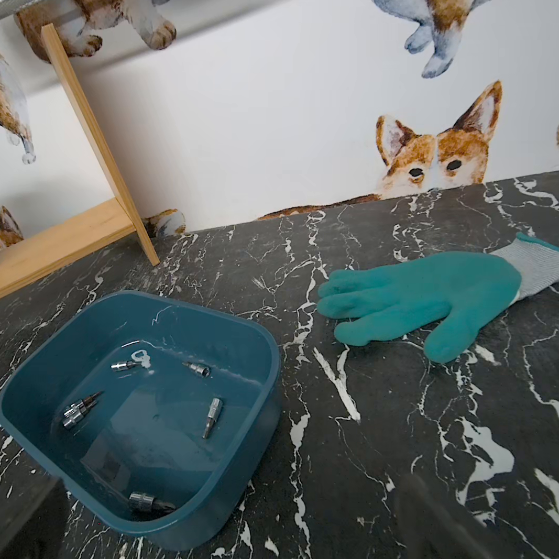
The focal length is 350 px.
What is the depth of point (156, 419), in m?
0.330
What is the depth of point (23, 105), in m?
0.591
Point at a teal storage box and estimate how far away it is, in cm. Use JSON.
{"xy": [134, 447], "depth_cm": 31.3}
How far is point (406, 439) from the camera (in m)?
0.256
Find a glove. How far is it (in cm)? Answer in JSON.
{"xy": [463, 288], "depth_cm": 32.1}
